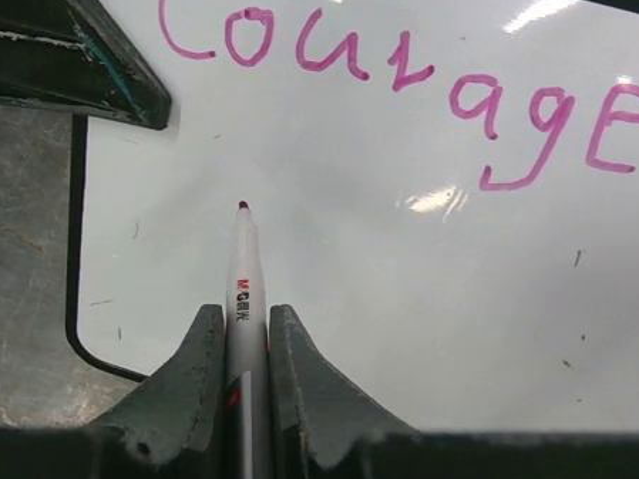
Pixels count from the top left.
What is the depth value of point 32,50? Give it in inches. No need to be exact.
8in
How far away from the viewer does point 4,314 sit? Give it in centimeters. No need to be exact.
31cm
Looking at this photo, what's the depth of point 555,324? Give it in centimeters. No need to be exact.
24cm
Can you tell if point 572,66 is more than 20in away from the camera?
nope
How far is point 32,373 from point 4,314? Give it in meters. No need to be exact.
0.04m
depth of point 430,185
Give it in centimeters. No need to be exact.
22cm
